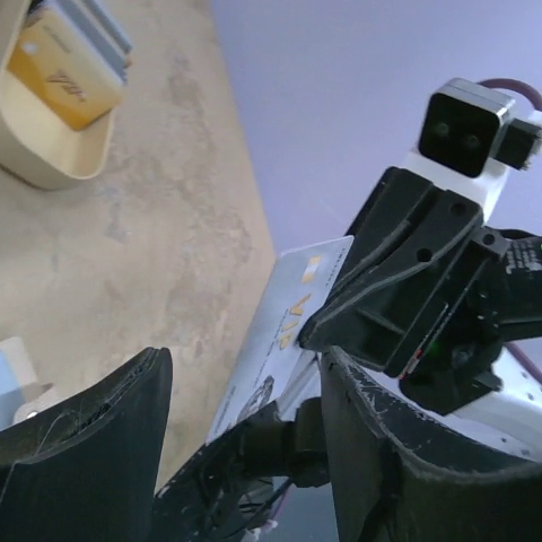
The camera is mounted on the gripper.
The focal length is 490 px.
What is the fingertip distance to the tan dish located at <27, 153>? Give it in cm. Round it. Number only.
29
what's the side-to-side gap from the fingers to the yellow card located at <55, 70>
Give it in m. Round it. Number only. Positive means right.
-0.17
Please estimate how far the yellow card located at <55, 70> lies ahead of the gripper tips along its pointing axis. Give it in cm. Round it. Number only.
31
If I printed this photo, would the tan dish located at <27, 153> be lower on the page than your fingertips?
no
